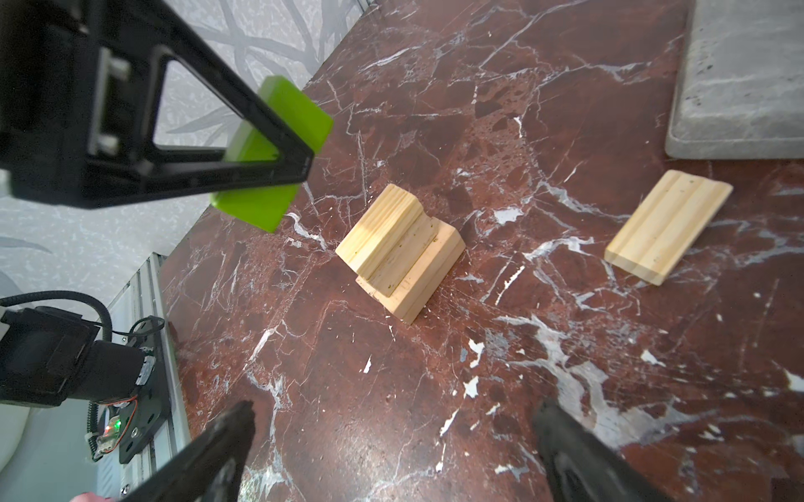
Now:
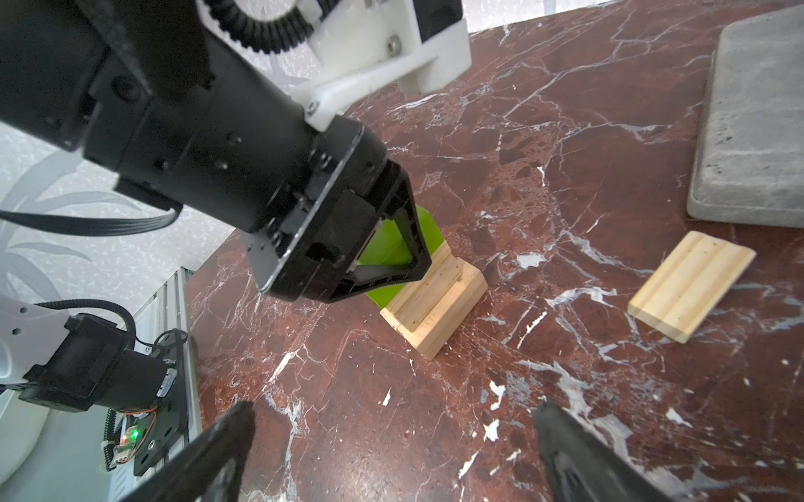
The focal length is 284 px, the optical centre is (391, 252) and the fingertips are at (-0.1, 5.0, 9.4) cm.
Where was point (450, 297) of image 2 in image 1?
[426, 258]
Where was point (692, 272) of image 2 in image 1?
[669, 212]
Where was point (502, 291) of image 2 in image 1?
[480, 249]
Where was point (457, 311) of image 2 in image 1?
[434, 273]
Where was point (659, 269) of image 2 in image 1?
[636, 212]
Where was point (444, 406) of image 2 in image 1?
[424, 368]
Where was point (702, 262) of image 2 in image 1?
[679, 201]
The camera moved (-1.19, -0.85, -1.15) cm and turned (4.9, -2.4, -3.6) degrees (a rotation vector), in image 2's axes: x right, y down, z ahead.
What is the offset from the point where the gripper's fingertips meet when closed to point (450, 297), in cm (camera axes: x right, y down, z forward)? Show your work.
Same point in image 1: (426, 258)
Lens distortion: small
Without the rotation = (426, 258) rotated by (-4.9, 2.4, 3.6) degrees = (437, 285)
Parallax in x = 437 − 450 = -13 px
Pixels from centre = 437 − 391 = 46 px
Depth = (focal length × move right − pixels from centre × move ahead) ÷ parallax = (284 × (-1.19) − 46 × (-1.15)) ÷ (-13) = (-337.96 − (-52.9)) ÷ (-13) = -285.06 ÷ (-13) = 21.9 cm
Right of the camera ≈ 4.6 cm
Down from the camera ≈ 3.2 cm
From the fingertips = (right, down, depth) − fingertips = (4.6, 3.2, 21.9) − (-0.1, 5.0, 9.4) = (4.7, -1.8, 12.5) cm
Between the fingers? no
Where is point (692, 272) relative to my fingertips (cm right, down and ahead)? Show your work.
Same point in image 1: (669, 212)
Lens distortion: small, but non-square pixels can throw off triangulation
Estimated depth ≈ 16.4 cm
Right of the camera = (x − centre x) × depth ÷ focal length = (692 − 391) × 16.4 ÷ 284 = 17.4 cm
Down from the camera = (y − centre y) × depth ÷ focal length = (272 − 252) × 16.4 ÷ 284 = 1.2 cm
From the fingertips = (right, down, depth) − fingertips = (17.4, 1.2, 16.4) − (-0.1, 5.0, 9.4) = (17.5, -3.8, 7.0) cm
Between the fingers? no
